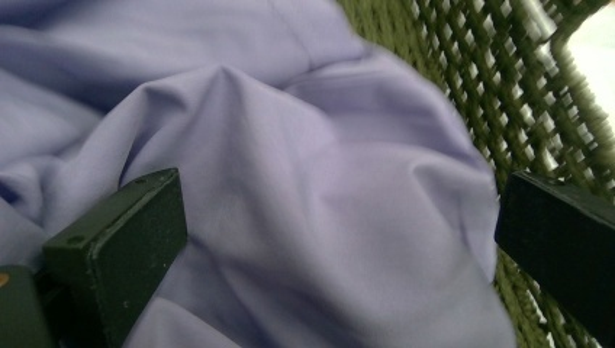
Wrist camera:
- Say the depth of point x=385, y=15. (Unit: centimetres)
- Approximately 21.1cm.
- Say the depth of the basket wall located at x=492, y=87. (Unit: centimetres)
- Approximately 17.8cm.
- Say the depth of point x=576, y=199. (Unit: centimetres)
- Approximately 7.3cm.
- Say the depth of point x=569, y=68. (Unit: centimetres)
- Approximately 14.3cm.
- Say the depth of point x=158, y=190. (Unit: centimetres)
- Approximately 8.0cm.
